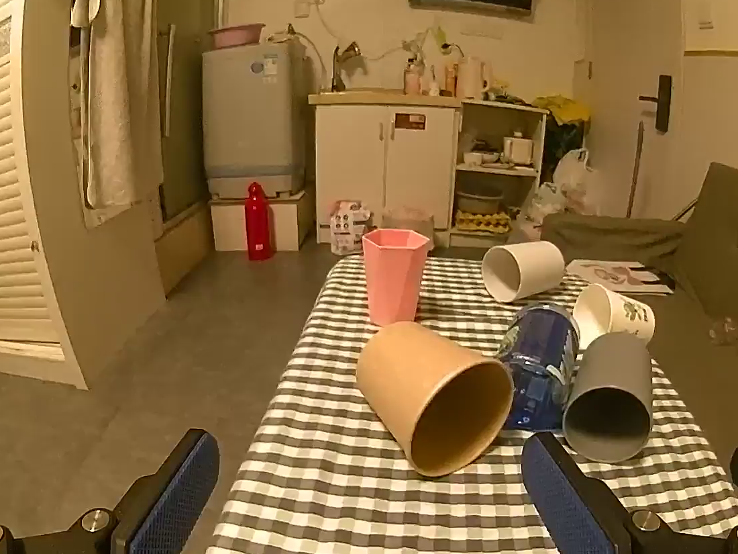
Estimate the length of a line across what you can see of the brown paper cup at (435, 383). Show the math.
True size ≈ 11.5 cm
Edge pixels: (393, 323), (483, 451)
Size in pixels = √((483 − 393)² + (451 − 323)²) = 156 px
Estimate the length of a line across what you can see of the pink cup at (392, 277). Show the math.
True size ≈ 5.6 cm
Edge pixels: (365, 277), (420, 277)
Size in pixels = 420 − 365 = 55 px
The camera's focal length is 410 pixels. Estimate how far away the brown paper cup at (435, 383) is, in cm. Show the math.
Distance from the camera = focal length × true size ÷ size in pixels = 410 × 11.5 ÷ 156 = 30.2 cm
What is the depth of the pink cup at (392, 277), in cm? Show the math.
Distance from the camera = focal length × true size ÷ size in pixels = 410 × 5.6 ÷ 55 = 41.7 cm
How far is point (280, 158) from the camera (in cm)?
187.6
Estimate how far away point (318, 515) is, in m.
0.238
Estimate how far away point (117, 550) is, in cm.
6.1
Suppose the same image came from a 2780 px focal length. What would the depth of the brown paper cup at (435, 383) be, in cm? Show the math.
Distance from the camera = focal length × true size ÷ size in pixels = 2780 × 11.5 ÷ 156 = 204.9 cm
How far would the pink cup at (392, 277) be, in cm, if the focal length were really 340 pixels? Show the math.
Distance from the camera = focal length × true size ÷ size in pixels = 340 × 5.6 ÷ 55 = 34.6 cm
